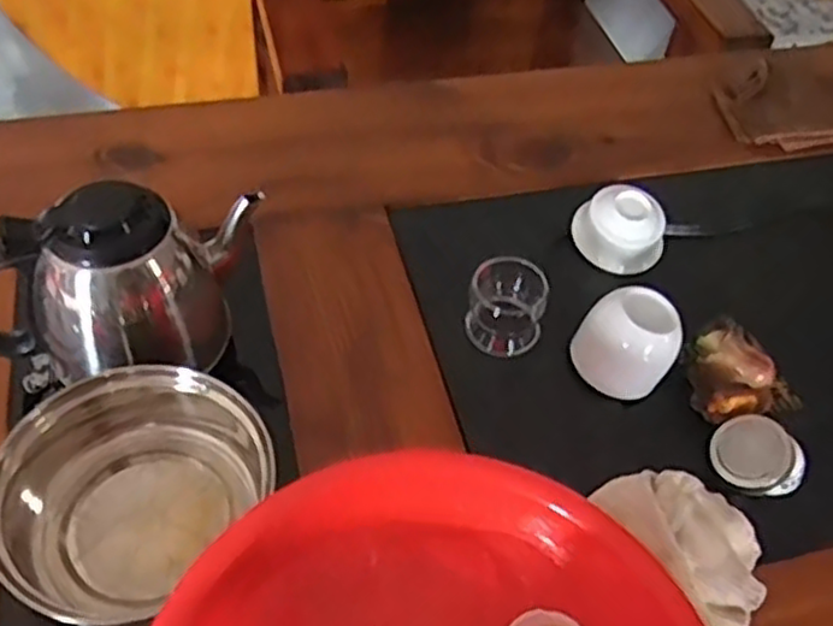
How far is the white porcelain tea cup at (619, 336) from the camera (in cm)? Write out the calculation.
Edge pixels: (663, 295), (592, 388)
Real size ≈ 9.3 cm
Size in pixels = √((663 - 592)² + (388 - 295)²) = 117 px
Focal length ≈ 820 px
Distance = focal length · real size / size in pixels = 820 · 9.3 / 117 = 65.2 cm
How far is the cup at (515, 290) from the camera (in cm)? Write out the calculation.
Edge pixels: (471, 277), (549, 293)
Real size ≈ 6.5 cm
Size in pixels = √((549 - 471)² + (293 - 277)²) = 80 px
Distance = focal length · real size / size in pixels = 820 · 6.5 / 80 = 66.6 cm
